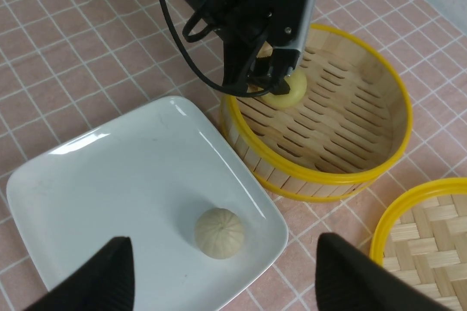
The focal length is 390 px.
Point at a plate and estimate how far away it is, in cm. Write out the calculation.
Position in the image: (129, 182)
Edges: (40, 275), (250, 172)
Size in pixels = sqrt((250 - 40)**2 + (275 - 172)**2) = 234 px
Actual size ~ 24.6 cm
Depth = focal length * actual size / size in pixels = 390 * 24.6 / 234 = 41.0 cm
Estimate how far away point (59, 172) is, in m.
0.447
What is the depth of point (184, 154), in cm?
47.5
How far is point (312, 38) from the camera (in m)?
0.524
